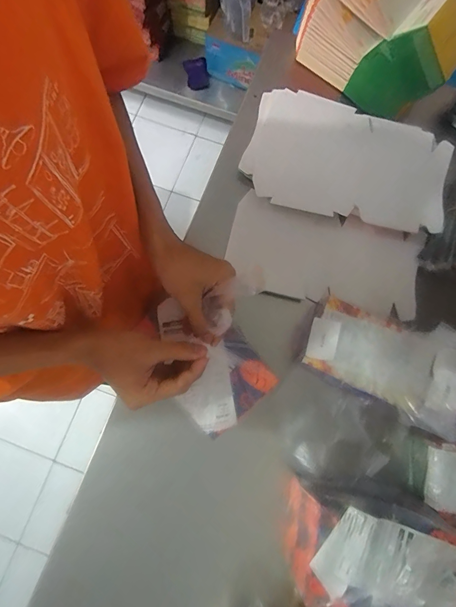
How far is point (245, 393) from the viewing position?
42.7cm

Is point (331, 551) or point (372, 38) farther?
point (372, 38)

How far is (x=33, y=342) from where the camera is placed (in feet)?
1.185

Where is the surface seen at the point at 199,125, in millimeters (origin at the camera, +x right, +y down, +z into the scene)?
(-139, -860, 1630)

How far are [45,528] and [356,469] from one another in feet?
4.072

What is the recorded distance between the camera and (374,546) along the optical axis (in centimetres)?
39.4

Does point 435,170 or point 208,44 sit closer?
point 435,170

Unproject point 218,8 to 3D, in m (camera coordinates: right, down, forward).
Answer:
(-0.035, -1.127, 1.290)

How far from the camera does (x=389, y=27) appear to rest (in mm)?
510

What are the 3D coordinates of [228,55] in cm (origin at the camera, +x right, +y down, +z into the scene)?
(0.3, -102.4, 139.2)

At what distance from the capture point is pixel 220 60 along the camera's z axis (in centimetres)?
143.2

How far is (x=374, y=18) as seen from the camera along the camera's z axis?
1.676 ft

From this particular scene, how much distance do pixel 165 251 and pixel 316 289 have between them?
12.69 inches

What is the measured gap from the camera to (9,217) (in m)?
0.244

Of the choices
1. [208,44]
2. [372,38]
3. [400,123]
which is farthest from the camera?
[208,44]

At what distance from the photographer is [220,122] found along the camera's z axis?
159.6 cm

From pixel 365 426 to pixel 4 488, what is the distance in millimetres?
1393

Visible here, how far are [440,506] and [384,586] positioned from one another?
0.147 meters

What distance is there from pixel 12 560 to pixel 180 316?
1355 millimetres

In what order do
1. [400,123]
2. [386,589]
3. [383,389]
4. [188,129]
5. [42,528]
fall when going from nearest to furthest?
[386,589], [383,389], [400,123], [42,528], [188,129]

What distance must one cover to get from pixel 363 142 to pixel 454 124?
0.190 metres

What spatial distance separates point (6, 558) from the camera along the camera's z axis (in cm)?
119.0

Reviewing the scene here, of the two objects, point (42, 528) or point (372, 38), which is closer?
point (372, 38)
